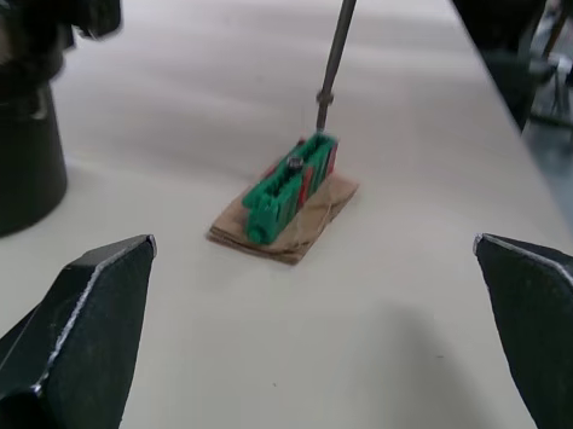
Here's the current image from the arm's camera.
From where the camera sits, does pixel (161, 170) lie nearer than pixel (90, 331)? Answer in JSON.

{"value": false}

Looking at this photo, is pixel (33, 104) or pixel (549, 261) farther from where the picture was taken? Answer in JSON.

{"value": "pixel (33, 104)"}

farther from camera: pixel (301, 202) than pixel (515, 318)? Answer in JSON.

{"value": true}

For this image, determine the depth of pixel (28, 160). Use centimetres. Roughly is fine. Answer in JSON.

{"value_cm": 12}

